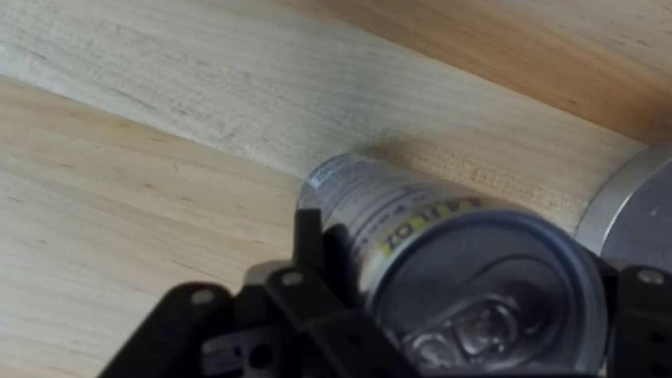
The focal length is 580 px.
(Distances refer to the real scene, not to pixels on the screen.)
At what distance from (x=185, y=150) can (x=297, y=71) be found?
5.9 centimetres

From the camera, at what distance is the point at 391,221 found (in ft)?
0.48

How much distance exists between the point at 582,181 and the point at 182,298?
0.22m

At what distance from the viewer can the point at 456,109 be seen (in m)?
0.27

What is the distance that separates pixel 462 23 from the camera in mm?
260

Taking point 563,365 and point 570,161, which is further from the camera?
point 570,161

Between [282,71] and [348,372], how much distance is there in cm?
17.9

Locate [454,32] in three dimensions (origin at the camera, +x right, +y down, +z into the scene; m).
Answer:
(0.052, -0.069, 0.260)

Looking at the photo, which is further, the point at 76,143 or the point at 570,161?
the point at 570,161

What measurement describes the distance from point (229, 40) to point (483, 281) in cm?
15.6

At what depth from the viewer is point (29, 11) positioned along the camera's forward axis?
0.23m

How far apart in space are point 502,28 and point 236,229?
0.15 metres

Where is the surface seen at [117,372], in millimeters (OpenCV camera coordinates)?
(-36, 30, 95)

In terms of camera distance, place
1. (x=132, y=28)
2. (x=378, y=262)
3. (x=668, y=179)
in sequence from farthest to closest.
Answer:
(x=668, y=179) → (x=132, y=28) → (x=378, y=262)

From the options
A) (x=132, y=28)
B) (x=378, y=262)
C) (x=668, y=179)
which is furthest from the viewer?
(x=668, y=179)

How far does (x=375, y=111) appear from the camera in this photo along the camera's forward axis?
25.8 centimetres

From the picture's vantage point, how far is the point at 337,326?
3.99 inches

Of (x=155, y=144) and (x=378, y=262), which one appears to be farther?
(x=155, y=144)

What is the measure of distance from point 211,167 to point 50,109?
0.227ft

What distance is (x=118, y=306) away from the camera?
0.25 meters

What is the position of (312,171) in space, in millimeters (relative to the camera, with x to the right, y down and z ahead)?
(-11, -8, 256)

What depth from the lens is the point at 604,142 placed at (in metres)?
0.28

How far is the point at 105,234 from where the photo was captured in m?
0.24
